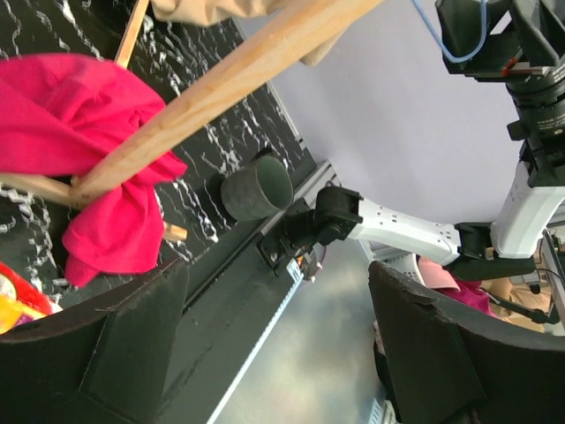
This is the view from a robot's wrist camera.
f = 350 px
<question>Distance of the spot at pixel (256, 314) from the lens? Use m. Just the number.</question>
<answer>0.542</answer>
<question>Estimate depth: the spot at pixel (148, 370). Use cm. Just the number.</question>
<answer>10.0</answer>
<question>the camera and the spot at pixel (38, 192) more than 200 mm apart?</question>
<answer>Yes.</answer>
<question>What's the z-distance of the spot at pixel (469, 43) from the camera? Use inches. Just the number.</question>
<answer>13.6</answer>
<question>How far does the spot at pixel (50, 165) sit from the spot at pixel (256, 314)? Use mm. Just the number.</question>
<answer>353</answer>
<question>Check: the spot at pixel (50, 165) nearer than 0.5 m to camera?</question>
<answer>Yes.</answer>
